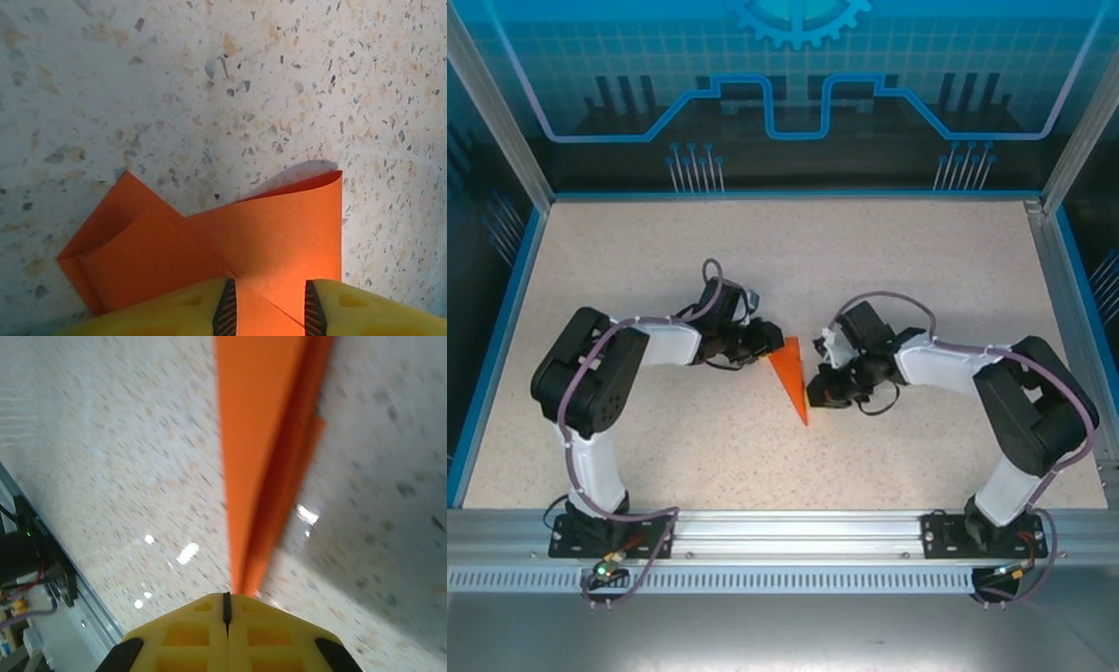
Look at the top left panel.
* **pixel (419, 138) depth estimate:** 146 millimetres
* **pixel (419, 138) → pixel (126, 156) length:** 113 millimetres
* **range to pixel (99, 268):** 75 millimetres
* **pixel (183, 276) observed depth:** 86 millimetres
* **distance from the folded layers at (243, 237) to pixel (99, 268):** 32 millimetres
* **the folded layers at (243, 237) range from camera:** 94 millimetres
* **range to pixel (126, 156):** 77 millimetres
